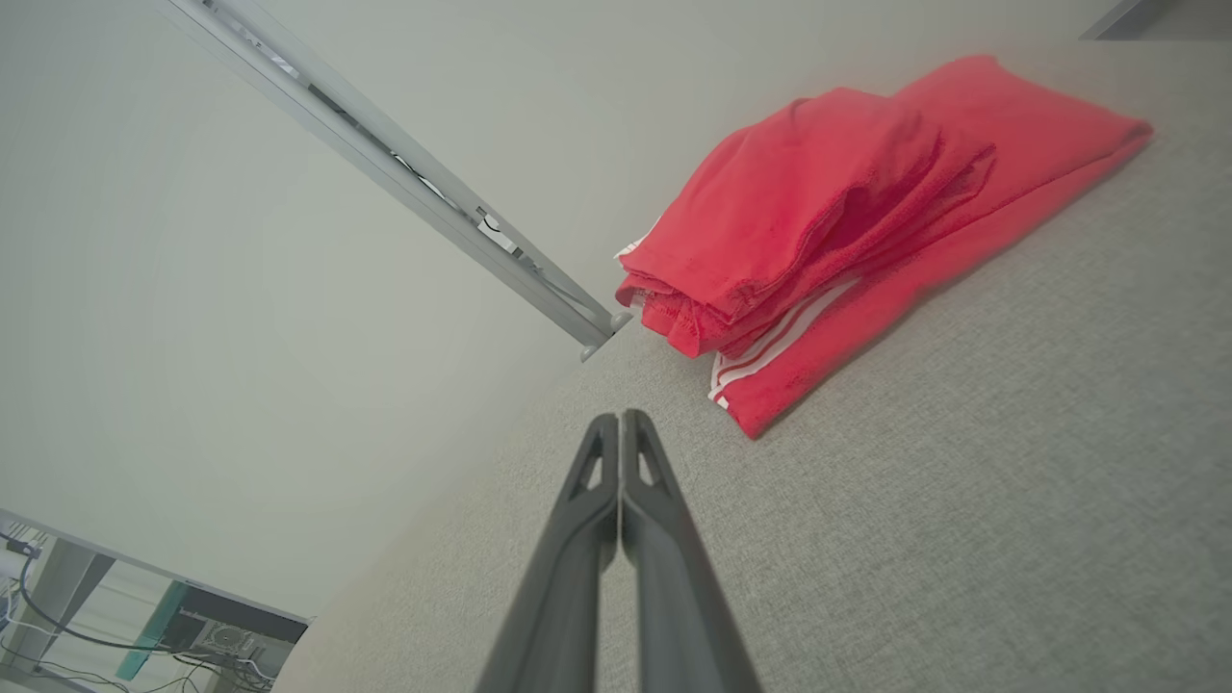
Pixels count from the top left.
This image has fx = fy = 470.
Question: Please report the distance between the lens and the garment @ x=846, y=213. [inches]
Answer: 9

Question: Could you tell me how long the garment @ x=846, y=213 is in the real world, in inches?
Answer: 9

